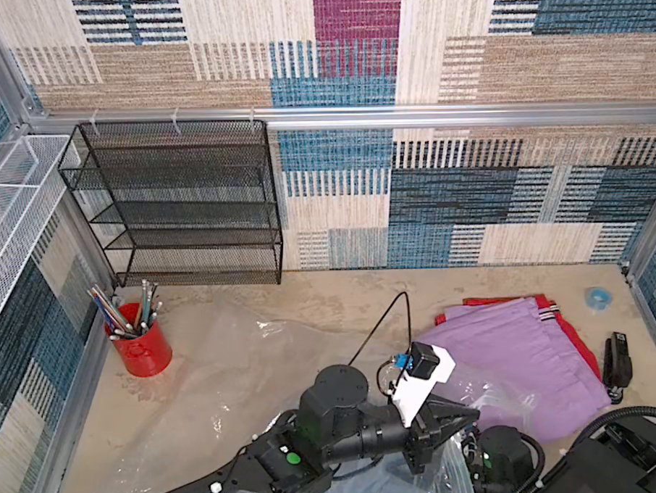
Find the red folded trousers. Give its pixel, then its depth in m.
(544, 305), 1.112 m
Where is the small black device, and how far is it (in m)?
(616, 375), 1.001 m
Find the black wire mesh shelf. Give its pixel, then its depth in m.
(177, 201), 1.118 m
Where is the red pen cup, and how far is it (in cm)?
(145, 352), 101.5 cm
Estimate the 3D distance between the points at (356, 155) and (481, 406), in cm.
58.7
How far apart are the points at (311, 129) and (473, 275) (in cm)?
48.4
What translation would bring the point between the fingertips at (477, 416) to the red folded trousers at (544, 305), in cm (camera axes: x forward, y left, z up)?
43.4, -23.6, 15.4
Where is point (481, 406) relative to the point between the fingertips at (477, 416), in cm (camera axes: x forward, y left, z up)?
-0.1, -0.4, 1.3
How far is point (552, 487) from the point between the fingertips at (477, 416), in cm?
12.2
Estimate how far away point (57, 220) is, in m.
1.08
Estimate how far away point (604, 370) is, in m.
1.06
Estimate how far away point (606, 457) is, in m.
0.55
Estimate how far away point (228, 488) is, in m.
0.53
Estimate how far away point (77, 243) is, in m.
1.13
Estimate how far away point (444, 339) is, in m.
1.05
